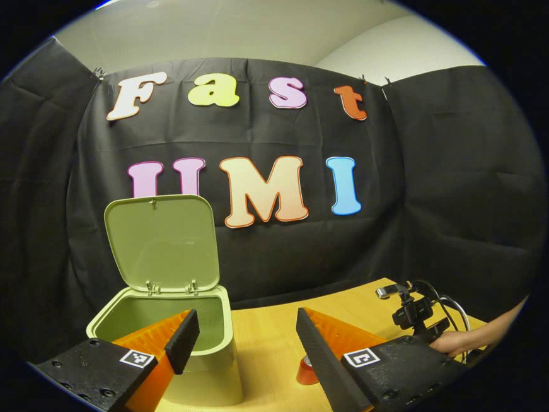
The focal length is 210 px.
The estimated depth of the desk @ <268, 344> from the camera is 42.3 centimetres.
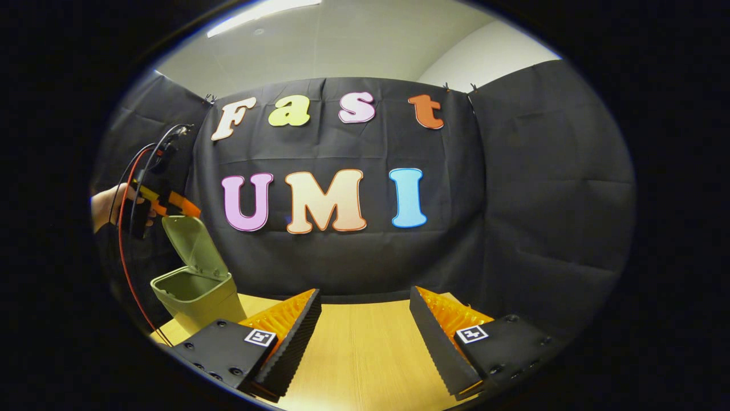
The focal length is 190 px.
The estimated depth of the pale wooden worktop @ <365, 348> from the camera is 43.6 centimetres.
